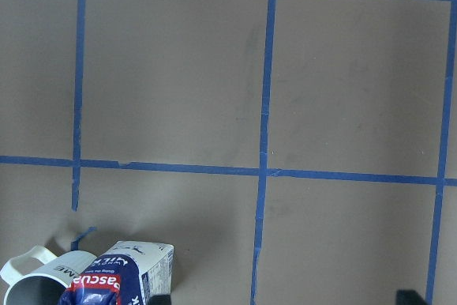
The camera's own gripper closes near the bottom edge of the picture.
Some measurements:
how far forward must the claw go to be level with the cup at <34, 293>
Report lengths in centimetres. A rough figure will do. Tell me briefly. 27 centimeters ahead.
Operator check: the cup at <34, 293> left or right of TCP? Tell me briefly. For the cup at <34, 293>, it's left.
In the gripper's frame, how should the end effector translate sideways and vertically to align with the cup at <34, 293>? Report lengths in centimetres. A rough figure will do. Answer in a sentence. Move the gripper 28 centimeters to the left and 12 centimeters down.
